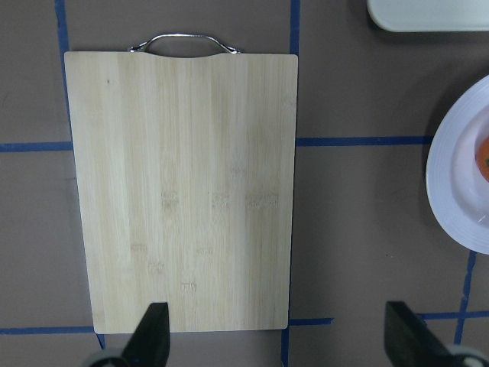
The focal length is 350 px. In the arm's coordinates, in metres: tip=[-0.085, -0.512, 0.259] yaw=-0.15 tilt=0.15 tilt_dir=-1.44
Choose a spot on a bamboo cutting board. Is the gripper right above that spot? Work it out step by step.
Bamboo cutting board: at (184, 144)
Going straight down, the gripper lands at: (247, 181)
Error right in the image ≈ -0.068 m
Error up in the image ≈ 0.043 m
Image right, in the arm's axes = (cos(yaw), sin(yaw)) = (cos(-0.15), sin(-0.15)) = (0.989, -0.149)
Image up, in the arm's axes = (-sin(yaw), cos(yaw)) = (0.149, 0.989)
Move = error right × image right + error up × image up = -0.068 × (0.989, -0.149) + 0.043 × (0.149, 0.989) = (-0.061, 0.053) m
Goal = tip + move = (-0.085, -0.512) + (-0.061, 0.053) = (-0.146, -0.459) m
Length of the move = √((-0.061)² + 0.053²) = 0.081 m
Lined up (within 0.02 m)? 0.081 ≥ 0.02, so no
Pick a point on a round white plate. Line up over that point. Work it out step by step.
Round white plate: at (457, 187)
Going straight down, the gripper lands at: (247, 181)
Error right in the image ≈ 0.241 m
Error up in the image ≈ -0.011 m
Image right, in the arm's axes = (cos(yaw), sin(yaw)) = (cos(-0.15), sin(-0.15)) = (0.989, -0.149)
Image up, in the arm's axes = (-sin(yaw), cos(yaw)) = (0.149, 0.989)
Move = error right × image right + error up × image up = 0.241 × (0.989, -0.149) + (-0.011) × (0.149, 0.989) = (0.237, -0.047) m
Goal = tip + move = (-0.085, -0.512) + (0.237, -0.047) = (0.152, -0.559) m
Length of the move = √(0.237² + (-0.047)²) = 0.242 m
Lined up before moving (within 0.02 m)? 0.242 ≥ 0.02, so no
